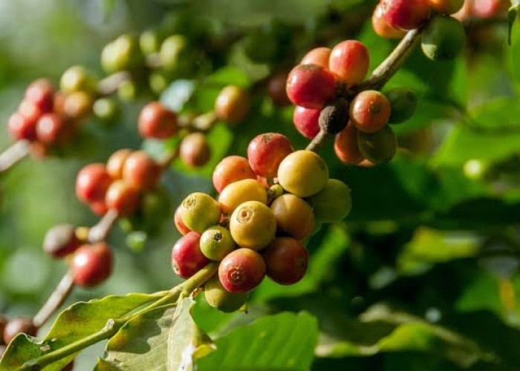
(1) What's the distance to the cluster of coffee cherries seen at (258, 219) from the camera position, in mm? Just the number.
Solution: 366
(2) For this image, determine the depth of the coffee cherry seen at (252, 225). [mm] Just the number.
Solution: 366
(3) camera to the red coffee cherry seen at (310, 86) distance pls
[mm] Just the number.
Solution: 390
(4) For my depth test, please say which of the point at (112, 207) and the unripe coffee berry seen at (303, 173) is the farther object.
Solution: point at (112, 207)
